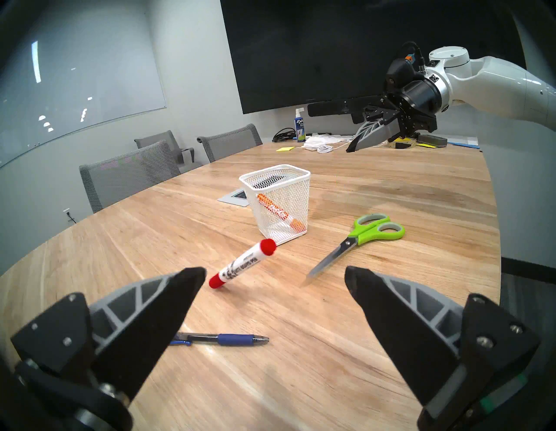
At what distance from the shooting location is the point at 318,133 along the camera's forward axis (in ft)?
4.494

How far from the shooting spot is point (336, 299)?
0.245 m

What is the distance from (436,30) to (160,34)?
8.260 feet

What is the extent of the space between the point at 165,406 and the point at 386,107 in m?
0.494

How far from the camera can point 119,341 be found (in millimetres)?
51

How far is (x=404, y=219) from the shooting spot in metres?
0.365

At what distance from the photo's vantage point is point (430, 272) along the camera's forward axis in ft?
0.824

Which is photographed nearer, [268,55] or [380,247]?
[380,247]

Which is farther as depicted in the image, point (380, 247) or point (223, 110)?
point (223, 110)

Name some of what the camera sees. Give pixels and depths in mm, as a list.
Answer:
- slim blue ballpoint pen [222, 339]: 209 mm

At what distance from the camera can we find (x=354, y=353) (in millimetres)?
185

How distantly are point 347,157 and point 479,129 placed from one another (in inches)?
28.09

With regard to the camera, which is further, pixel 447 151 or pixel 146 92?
pixel 146 92

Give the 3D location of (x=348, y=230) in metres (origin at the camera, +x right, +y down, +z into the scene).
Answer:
(0.126, 0.029, 0.365)

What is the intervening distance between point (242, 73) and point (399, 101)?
1.386 metres

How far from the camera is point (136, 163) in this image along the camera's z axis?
0.965 meters

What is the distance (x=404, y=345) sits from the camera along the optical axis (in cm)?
6.6

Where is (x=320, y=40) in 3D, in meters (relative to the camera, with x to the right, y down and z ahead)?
(0.227, -0.895, 0.978)
